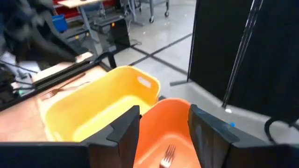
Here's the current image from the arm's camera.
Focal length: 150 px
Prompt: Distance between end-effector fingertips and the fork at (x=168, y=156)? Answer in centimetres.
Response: 30.6 centimetres

